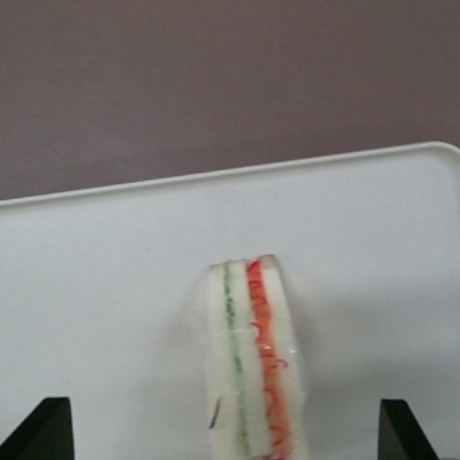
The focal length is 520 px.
Lateral offset, tool tip to the cream tray near (x=77, y=300)? Tell me briefly.
Answer: Around 11.8 centimeters to the left.
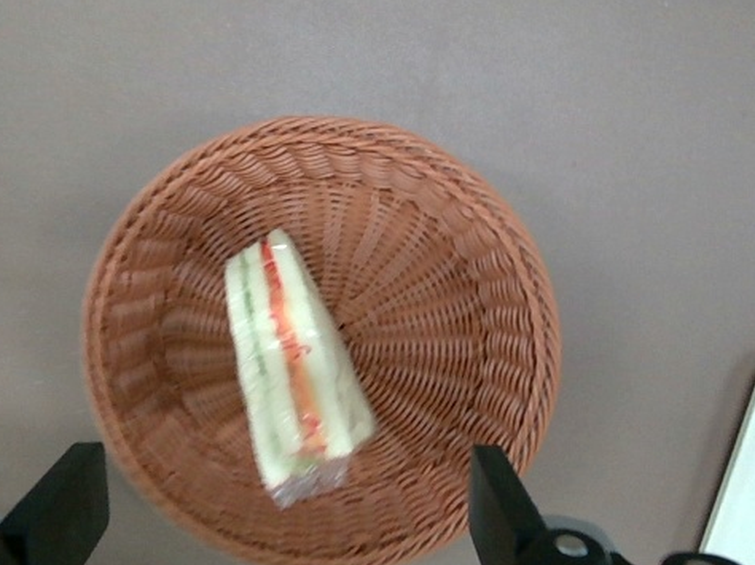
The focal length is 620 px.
Lateral offset, tool tip to the sandwich near (x=289, y=373)? Tell me briefly.
Answer: Around 1.4 centimeters to the left.
